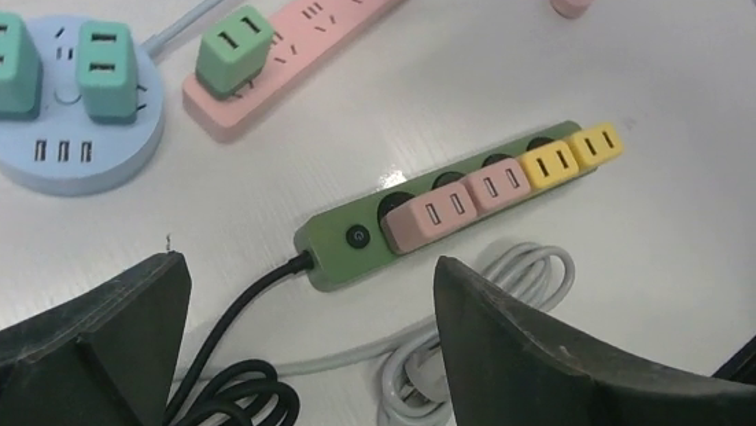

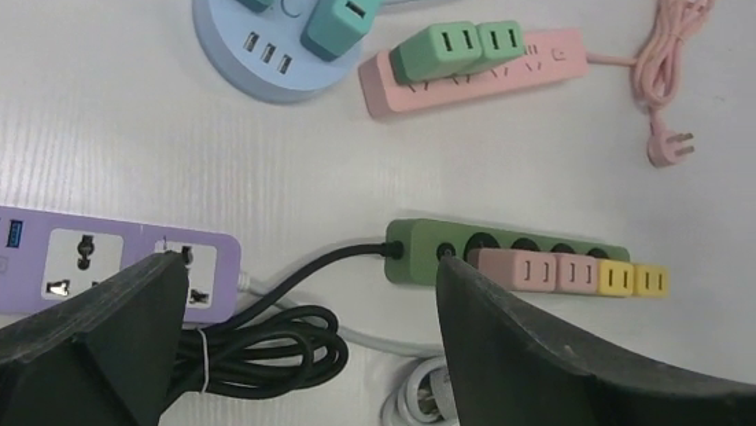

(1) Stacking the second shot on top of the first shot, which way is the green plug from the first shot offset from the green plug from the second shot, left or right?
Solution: Left
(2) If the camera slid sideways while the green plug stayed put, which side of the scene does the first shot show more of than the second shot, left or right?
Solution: Right
